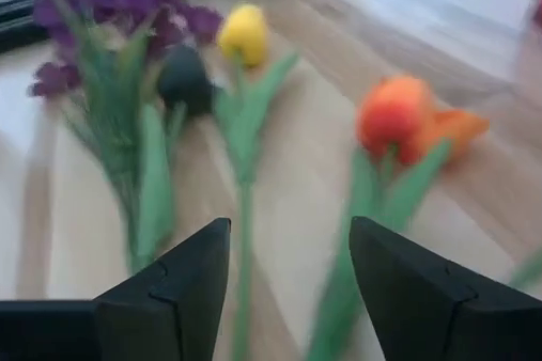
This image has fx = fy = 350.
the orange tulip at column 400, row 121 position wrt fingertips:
0.051m to the right, then 0.023m up, then 0.052m forward
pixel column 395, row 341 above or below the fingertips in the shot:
Below
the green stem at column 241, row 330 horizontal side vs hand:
Left
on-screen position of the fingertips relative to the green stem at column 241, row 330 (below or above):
Above
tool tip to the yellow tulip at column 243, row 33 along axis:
0.149m
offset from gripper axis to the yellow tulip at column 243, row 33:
0.020m to the left, then 0.060m up
